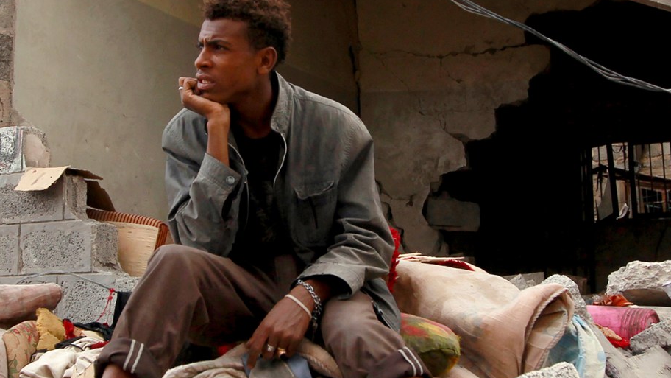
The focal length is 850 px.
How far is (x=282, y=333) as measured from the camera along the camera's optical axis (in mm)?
2189

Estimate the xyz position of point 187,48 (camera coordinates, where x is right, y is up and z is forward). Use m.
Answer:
(-1.26, 1.19, 7.16)

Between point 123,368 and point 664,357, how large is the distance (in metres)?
2.74

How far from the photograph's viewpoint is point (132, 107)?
6516mm

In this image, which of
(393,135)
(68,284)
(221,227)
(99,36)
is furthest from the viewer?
(393,135)

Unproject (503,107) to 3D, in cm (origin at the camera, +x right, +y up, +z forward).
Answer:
(177, 86, 924)

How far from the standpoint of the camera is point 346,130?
256cm

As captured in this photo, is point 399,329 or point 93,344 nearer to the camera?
point 399,329

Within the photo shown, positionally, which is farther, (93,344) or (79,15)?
(79,15)

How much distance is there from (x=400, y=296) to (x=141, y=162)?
382 centimetres

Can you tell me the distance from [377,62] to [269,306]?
294 inches

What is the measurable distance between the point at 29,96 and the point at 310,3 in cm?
390

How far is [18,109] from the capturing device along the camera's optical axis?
18.4 ft

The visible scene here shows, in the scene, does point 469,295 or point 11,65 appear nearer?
point 469,295

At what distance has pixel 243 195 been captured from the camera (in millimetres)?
2473

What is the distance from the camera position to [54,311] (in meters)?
5.17

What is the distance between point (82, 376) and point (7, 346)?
0.93 meters

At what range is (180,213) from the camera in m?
2.44

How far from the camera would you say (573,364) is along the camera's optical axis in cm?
312

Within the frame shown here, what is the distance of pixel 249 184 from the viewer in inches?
101

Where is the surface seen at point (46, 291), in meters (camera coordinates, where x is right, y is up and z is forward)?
(-1.68, -0.59, 4.84)

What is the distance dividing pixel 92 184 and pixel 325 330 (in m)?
3.76

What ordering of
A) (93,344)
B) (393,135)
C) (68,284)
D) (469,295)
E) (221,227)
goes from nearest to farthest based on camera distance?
(221,227), (469,295), (93,344), (68,284), (393,135)
